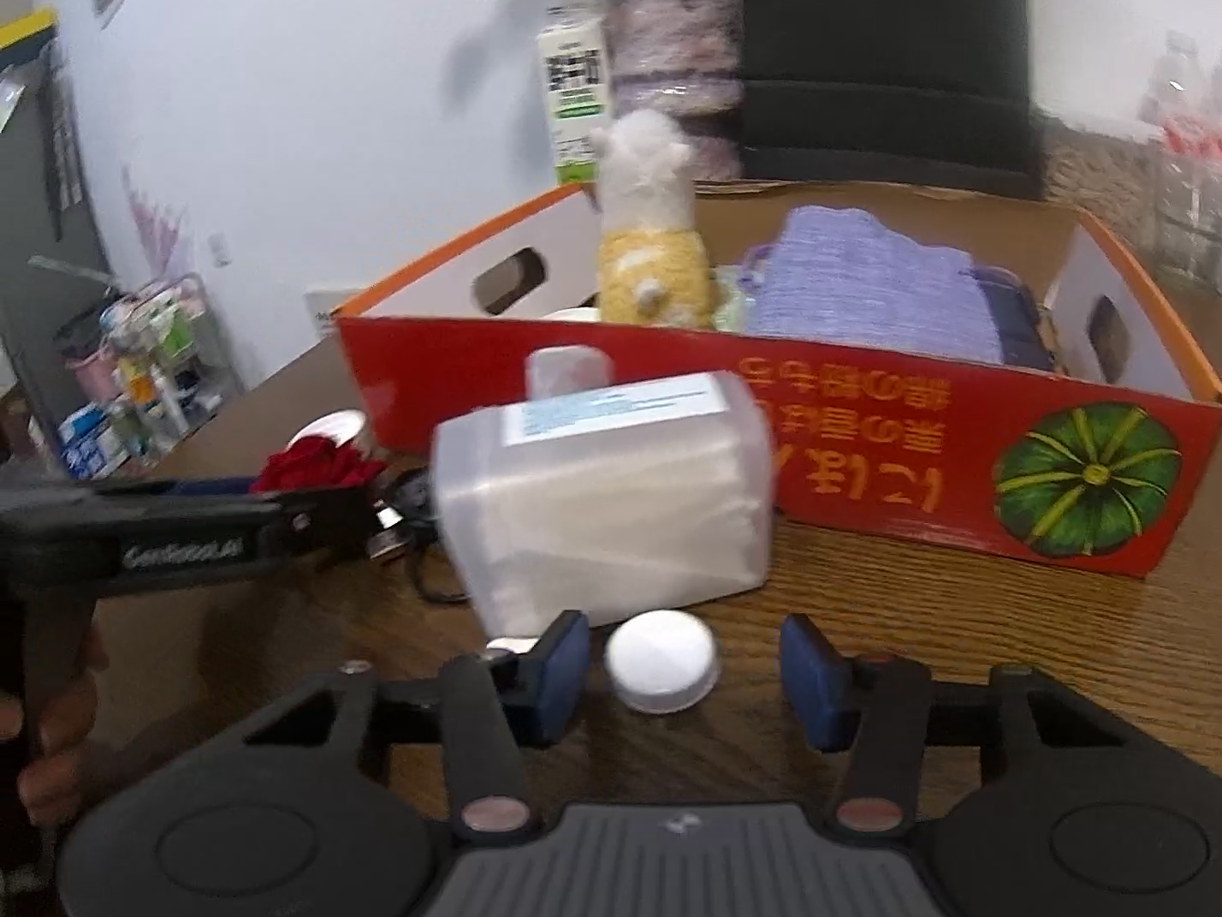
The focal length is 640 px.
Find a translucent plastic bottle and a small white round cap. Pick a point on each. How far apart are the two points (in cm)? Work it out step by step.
Translucent plastic bottle: pixel (600, 502), depth ~ 15.5 cm
Small white round cap: pixel (661, 662), depth ~ 16.1 cm
Gap across the image ~ 4.5 cm
Depth gap = 16.1 - 15.5 = 0.6 cm
Distance = sqrt(gap across the image**2 + depth gap**2) = sqrt(4.5**2 + 0.6**2) = 4.5 cm
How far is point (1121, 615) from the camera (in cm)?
16.7
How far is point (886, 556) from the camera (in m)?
0.200
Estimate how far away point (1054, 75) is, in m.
0.445
